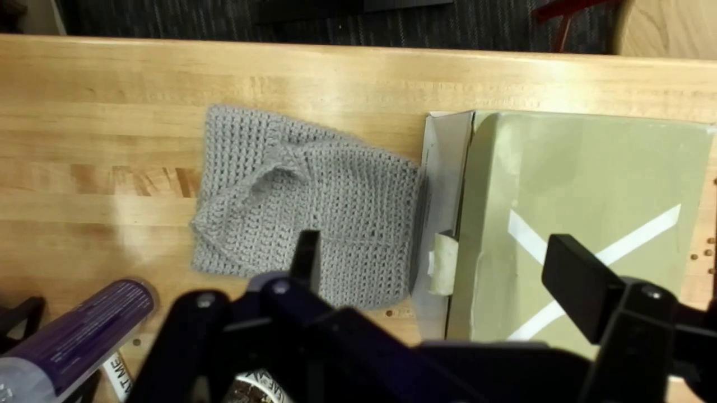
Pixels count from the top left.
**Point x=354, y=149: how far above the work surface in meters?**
0.039 metres

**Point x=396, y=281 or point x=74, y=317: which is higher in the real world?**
point x=74, y=317

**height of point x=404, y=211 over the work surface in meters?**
0.040 metres

